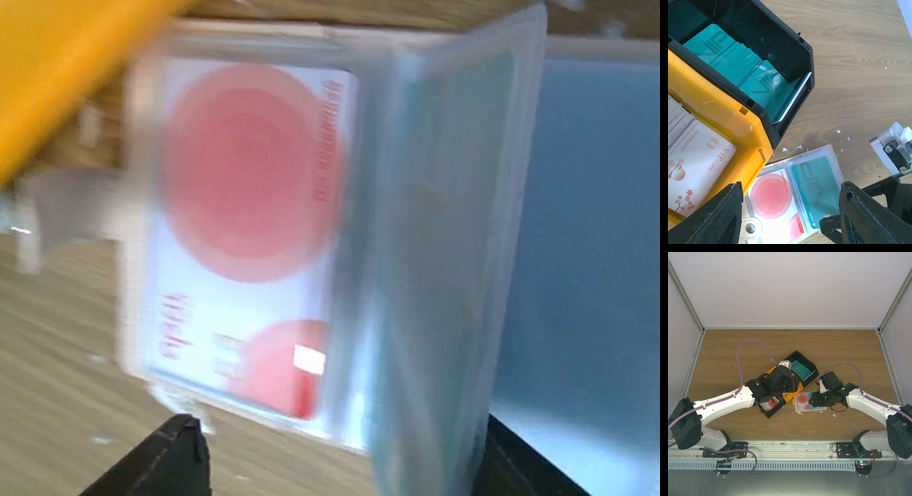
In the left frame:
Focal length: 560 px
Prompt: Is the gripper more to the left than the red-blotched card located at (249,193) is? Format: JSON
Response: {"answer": false}

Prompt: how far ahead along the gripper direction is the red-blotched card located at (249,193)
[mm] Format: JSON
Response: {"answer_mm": 68}

